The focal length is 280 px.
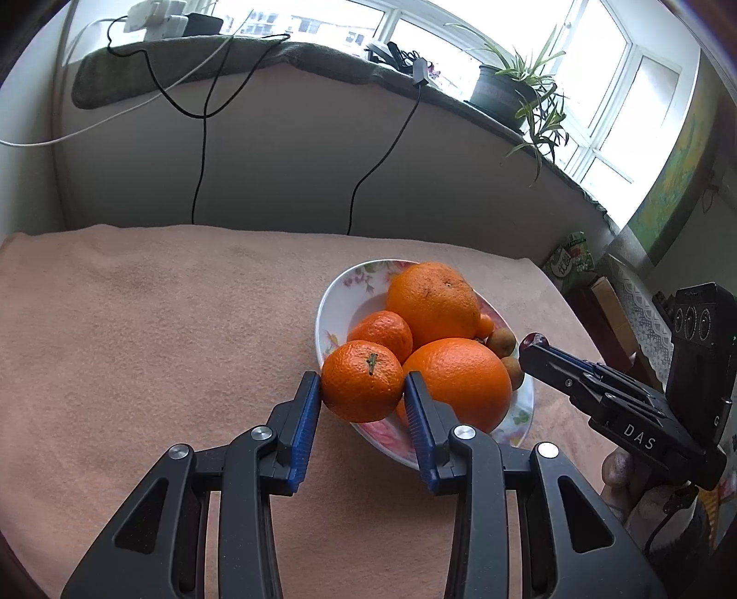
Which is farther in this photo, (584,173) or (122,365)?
(584,173)

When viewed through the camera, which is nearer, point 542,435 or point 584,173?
point 542,435

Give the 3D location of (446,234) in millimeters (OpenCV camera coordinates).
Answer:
(165, -142, 533)

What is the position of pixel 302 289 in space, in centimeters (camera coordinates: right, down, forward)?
(-4.9, -1.4, 22.5)

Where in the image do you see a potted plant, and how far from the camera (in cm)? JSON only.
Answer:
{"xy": [506, 92], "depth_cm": 37.0}

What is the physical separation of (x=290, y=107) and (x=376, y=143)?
133 millimetres

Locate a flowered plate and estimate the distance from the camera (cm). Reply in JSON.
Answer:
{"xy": [341, 300], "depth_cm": 19.5}

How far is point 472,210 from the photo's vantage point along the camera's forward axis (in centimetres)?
50.4

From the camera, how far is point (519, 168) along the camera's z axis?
455 mm

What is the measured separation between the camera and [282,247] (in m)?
0.25

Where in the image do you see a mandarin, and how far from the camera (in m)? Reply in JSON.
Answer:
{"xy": [361, 384], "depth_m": 0.105}

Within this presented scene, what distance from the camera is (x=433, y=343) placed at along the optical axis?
15.5 cm

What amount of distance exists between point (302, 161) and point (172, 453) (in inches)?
14.48

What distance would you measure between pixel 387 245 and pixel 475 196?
287mm

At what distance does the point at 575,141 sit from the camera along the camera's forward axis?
1.25 metres

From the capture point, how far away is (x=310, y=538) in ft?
0.35

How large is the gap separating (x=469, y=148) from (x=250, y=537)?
0.52 meters

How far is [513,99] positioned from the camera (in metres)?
0.37

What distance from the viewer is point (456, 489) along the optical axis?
0.213ft

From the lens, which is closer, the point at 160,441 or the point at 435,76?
the point at 160,441

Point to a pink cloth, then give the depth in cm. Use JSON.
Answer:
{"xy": [138, 323], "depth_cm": 15.0}
